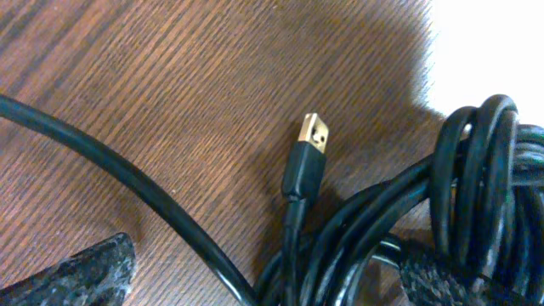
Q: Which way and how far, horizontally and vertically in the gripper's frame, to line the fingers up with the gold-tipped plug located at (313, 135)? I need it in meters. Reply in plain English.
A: Aligning the claw with the gold-tipped plug located at (313, 135) in the gripper frame takes 0.016 meters right and 0.033 meters up.
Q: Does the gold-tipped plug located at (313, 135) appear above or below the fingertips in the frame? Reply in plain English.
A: In the frame, the gold-tipped plug located at (313, 135) is above the fingertips.
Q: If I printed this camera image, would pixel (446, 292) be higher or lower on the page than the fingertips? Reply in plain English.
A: Pixel (446, 292) is lower in the camera image.
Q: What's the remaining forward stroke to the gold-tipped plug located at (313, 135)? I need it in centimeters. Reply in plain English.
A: The gold-tipped plug located at (313, 135) lies ahead of the gripper tips, along the gripper axis, by 2.4 centimeters.
